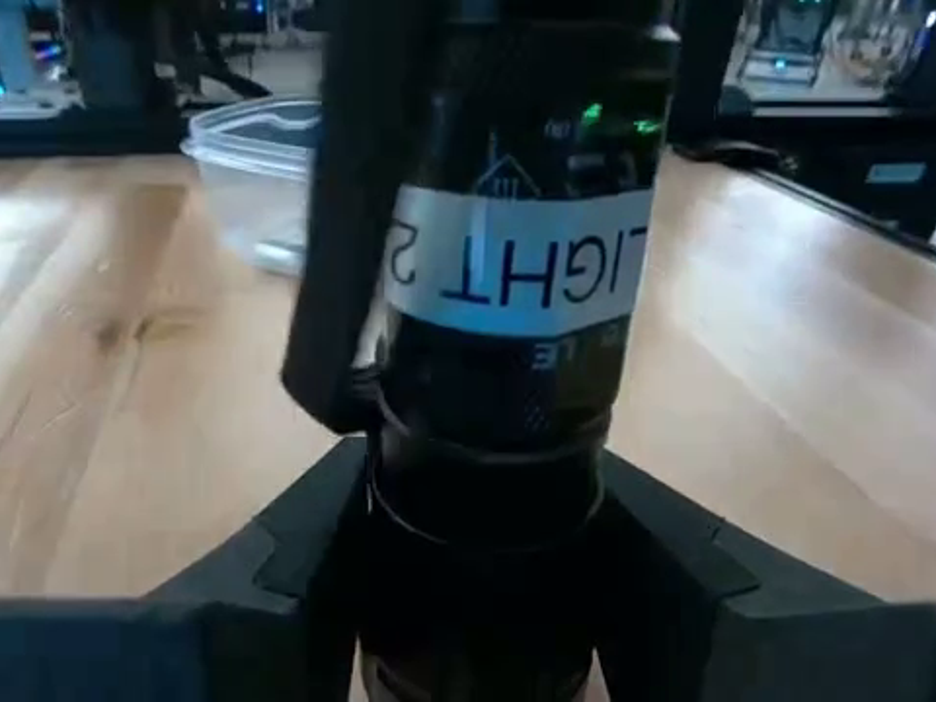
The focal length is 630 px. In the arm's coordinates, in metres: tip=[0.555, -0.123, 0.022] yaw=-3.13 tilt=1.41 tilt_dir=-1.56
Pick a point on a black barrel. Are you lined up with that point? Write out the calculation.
Black barrel: pixel (507, 351)
Spot straight below the gripper: (451, 599)
Offset right in the image ≈ 0.000 m
Offset up in the image ≈ -0.029 m, after correcting for the viewing angle (in raw pixels, the point is above the landing spot)
Image right, in the arm's axes = (cos(yaw), sin(yaw)) = (cos(-3.13), sin(-3.13)) = (-1.000, -0.012)
Image up, in the arm's axes = (-sin(yaw), cos(yaw)) = (0.012, -1.000)
Move = offset right × image right + offset up × image up = 0.000 × (-1.000, -0.012) + (-0.029) × (0.012, -1.000) = (0.000, 0.029) m
New position = tip + move = (0.555, -0.123) + (0.000, 0.029) = (0.555, -0.094) m
Length of the move = √(0.000² + 0.029²) = 0.029 m
Lined up (within 0.02 m)? 0.029 ≥ 0.02, so no
